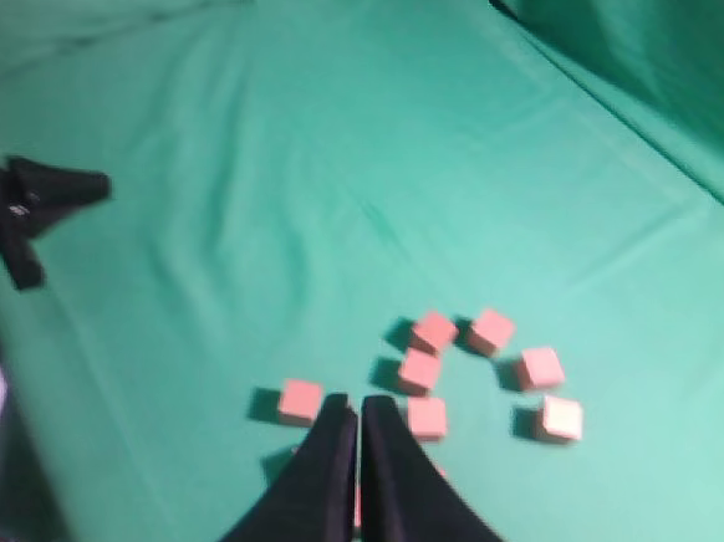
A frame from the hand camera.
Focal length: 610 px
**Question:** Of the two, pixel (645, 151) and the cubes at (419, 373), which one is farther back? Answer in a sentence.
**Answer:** Between pixel (645, 151) and the cubes at (419, 373), the greater distance from the camera belongs to pixel (645, 151).

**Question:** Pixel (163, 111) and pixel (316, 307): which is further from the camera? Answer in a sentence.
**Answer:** In this photo, of pixel (163, 111) and pixel (316, 307), the more distant one is pixel (163, 111).

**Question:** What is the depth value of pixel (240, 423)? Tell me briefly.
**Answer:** Measured from the camera, pixel (240, 423) is 0.534 meters away.

